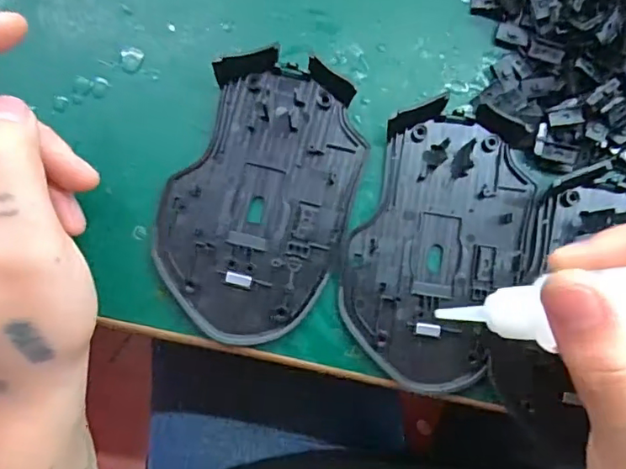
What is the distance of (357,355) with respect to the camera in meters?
0.219

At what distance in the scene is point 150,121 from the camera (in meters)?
0.225

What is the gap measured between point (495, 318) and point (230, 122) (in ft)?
0.431

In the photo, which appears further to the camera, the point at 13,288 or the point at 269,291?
the point at 269,291

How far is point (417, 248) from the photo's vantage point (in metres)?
0.221

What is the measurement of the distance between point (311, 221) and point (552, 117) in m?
0.109

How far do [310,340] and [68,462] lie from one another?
0.106 meters

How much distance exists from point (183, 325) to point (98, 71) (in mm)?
111

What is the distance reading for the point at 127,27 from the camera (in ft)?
0.739

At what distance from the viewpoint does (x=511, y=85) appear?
22.3 cm

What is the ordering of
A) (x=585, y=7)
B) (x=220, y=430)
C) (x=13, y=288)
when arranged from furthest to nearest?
(x=220, y=430), (x=585, y=7), (x=13, y=288)

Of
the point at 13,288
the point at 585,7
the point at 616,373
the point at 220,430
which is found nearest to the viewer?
the point at 616,373

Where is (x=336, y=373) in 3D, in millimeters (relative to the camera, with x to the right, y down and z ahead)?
(10, 58, 221)

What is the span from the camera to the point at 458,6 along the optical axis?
228mm

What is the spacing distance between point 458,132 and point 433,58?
0.035m

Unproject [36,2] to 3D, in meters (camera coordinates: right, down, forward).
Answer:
(-0.115, -0.097, 0.225)

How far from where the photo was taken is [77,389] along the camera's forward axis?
19.9cm

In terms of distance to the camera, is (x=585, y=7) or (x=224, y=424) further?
(x=224, y=424)

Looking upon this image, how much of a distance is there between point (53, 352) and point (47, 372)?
1.1cm

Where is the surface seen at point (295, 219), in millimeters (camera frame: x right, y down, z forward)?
(-7, -6, 221)

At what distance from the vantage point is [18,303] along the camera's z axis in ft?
0.535

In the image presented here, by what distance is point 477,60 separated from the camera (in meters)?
0.228

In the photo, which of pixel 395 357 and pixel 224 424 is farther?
pixel 224 424
